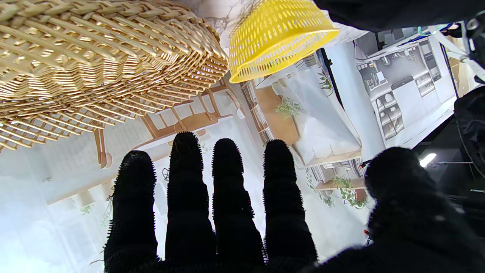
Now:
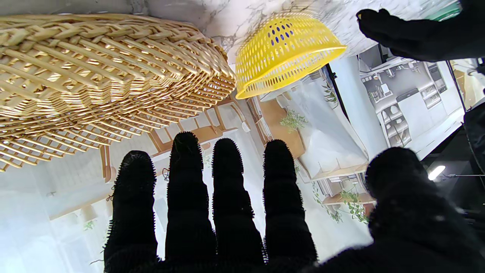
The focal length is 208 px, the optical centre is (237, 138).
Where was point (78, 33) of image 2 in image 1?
[68, 9]
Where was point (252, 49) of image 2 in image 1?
[246, 31]
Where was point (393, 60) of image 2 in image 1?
[389, 47]
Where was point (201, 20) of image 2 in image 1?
[193, 0]
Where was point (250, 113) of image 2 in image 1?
[245, 100]
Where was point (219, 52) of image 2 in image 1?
[211, 32]
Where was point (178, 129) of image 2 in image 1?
[173, 116]
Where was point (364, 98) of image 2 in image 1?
[359, 85]
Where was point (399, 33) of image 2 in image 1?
moved
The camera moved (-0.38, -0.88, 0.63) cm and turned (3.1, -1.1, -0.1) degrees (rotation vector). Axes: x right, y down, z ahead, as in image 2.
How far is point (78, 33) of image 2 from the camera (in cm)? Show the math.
Match in image 1: (68, 9)
Lens distortion: small
Without the rotation = (68, 9) rotated by (-3.1, 1.1, 0.1) degrees = (80, 26)
Disparity in y = 26 - 33 = -7 px, too small to triangulate
Estimated depth ≈ 13.4 cm
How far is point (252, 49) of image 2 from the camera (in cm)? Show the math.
Match in image 1: (246, 31)
Lens distortion: small
Without the rotation = (246, 31) rotated by (-3.1, 1.1, 0.1) degrees = (250, 45)
Disparity in y = 45 - 49 = -4 px, too small to triangulate
Estimated depth ≈ 30.6 cm
